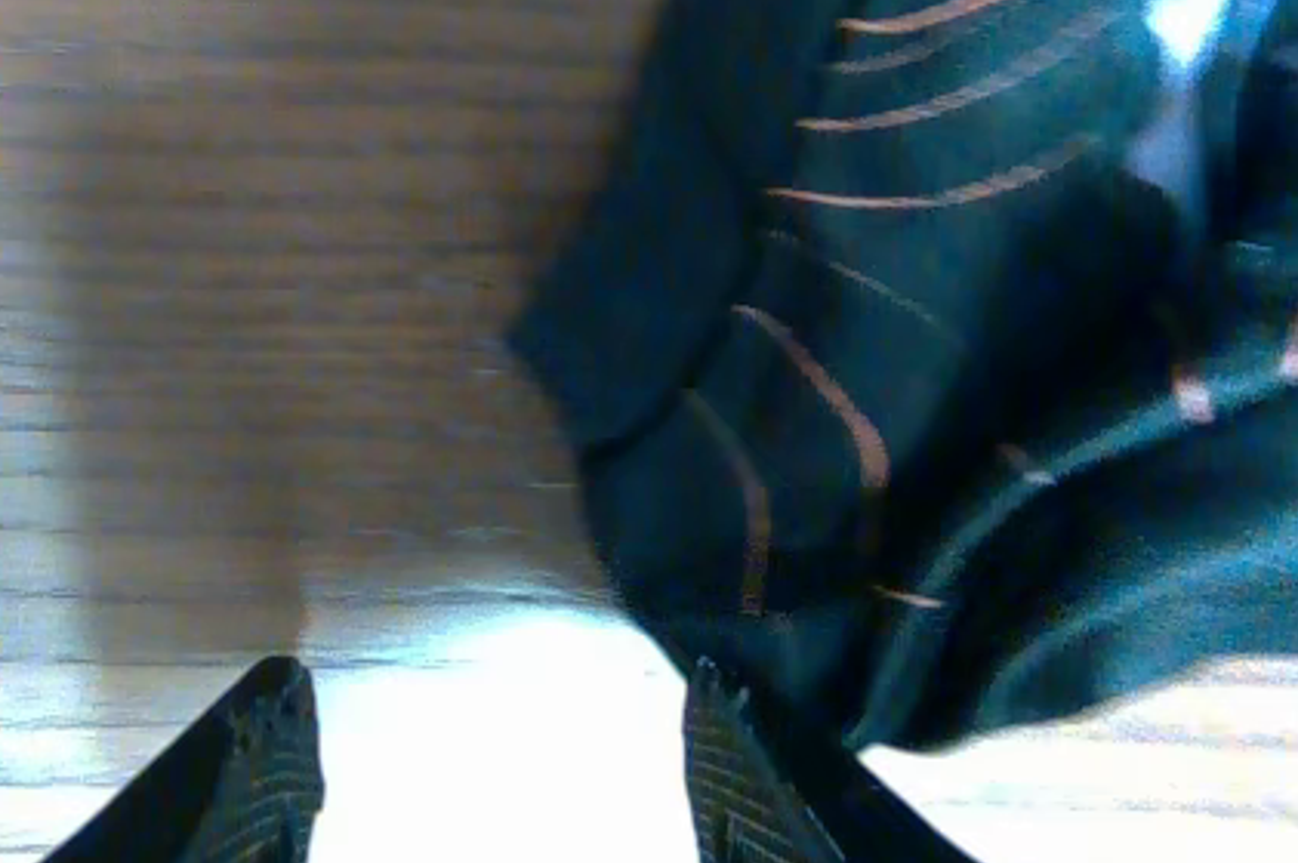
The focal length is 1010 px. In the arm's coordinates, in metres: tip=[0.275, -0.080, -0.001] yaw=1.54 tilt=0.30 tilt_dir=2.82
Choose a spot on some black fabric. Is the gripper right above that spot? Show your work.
Black fabric: at (1000, 470)
Spot straight below the gripper: (485, 649)
Gap right in the picture ≈ 0.048 m
Gap up in the picture ≈ 0.022 m
Picture right, in the arm's axes = (cos(yaw), sin(yaw)) = (cos(1.54), sin(1.54)) = (0.031, 1.000)
Picture up, in the arm's axes = (-sin(yaw), cos(yaw)) = (-1.000, 0.031)
Move = gap right × picture right + gap up × picture up = 0.048 × (0.031, 1.000) + 0.022 × (-1.000, 0.031) = (-0.021, 0.049) m
Target = tip + move = (0.275, -0.080) + (-0.021, 0.049) = (0.254, -0.031) m
Distance to move = √((-0.021)² + 0.049²) = 0.053 m
Lined up (within 0.02 m)? 0.053 ≥ 0.02, so no
